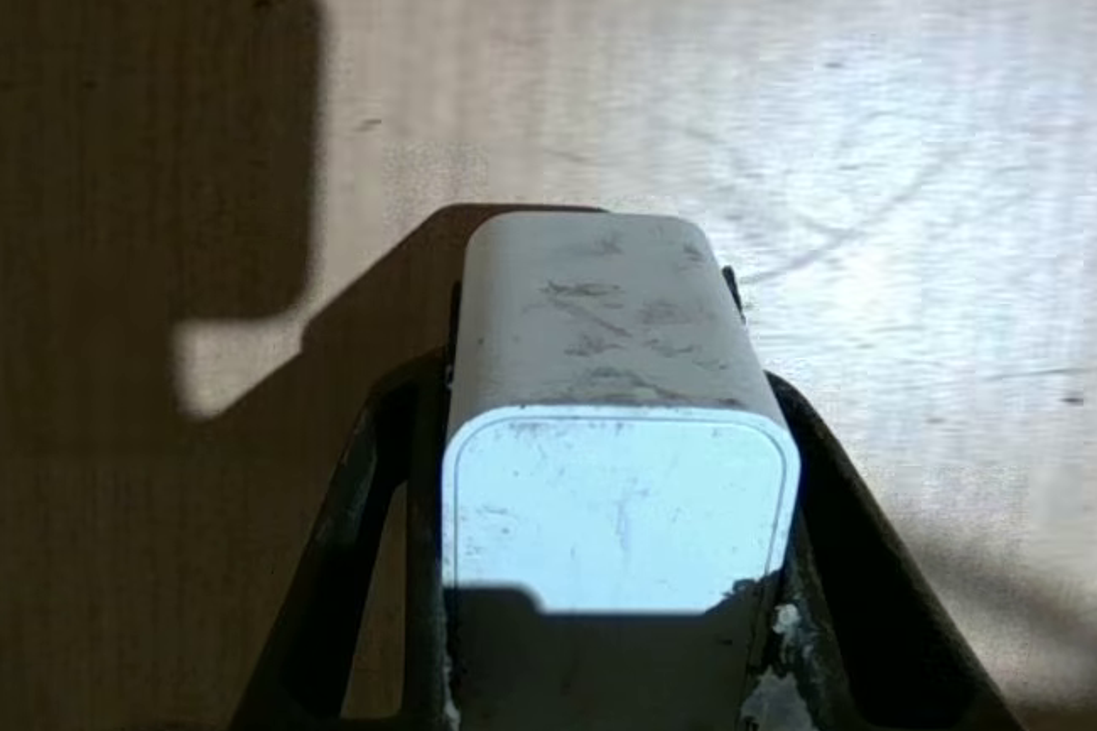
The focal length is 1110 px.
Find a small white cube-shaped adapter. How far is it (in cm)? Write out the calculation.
Position in the image: (620, 453)
Endpoints: (444, 541), (785, 547)
Apparent size = sqrt((785 - 444)^2 + (547 - 541)^2) = 341 px
Physical size ≈ 2.9 cm
Depth = focal length * physical size / apparent size = 1110 * 2.9 / 341 = 9.4 cm
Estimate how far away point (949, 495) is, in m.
0.145
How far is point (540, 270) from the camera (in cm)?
10.9
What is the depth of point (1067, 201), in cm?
13.6
